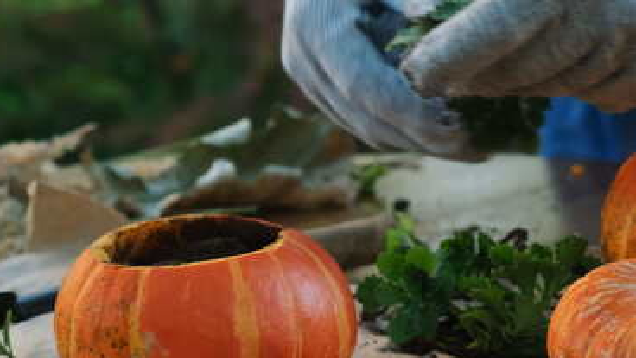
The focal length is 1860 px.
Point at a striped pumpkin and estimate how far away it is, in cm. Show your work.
Position in the image: (204, 317)
Edge pixels: (56, 313), (356, 320)
Span in pixels = √((356 − 56)² + (320 − 313)²) = 300 px
Physical span ≈ 17.6 cm
Distance from the camera = focal length × physical span / span in pixels = 1860 × 17.6 / 300 = 109.1 cm
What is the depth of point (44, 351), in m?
1.232
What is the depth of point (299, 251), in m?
1.111
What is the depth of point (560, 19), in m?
1.111
